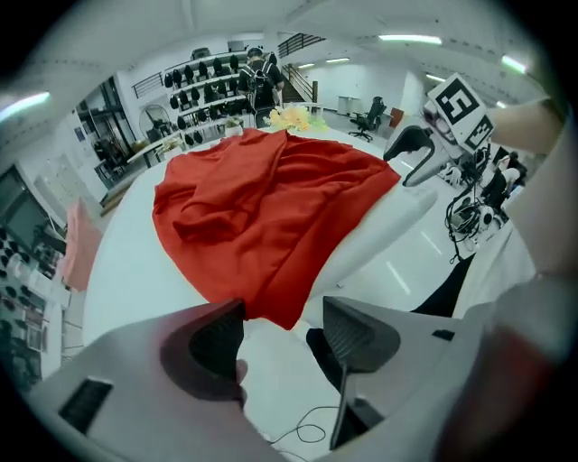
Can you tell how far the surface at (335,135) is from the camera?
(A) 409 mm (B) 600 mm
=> A
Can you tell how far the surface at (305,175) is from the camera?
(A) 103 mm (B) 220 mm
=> B
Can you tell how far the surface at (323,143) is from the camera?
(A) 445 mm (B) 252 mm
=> B
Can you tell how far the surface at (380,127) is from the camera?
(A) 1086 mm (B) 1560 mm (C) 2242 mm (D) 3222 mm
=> D
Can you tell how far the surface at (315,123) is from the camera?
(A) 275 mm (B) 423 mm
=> B
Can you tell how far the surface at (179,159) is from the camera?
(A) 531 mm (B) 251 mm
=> B
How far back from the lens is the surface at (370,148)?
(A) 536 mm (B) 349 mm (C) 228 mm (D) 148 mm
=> B
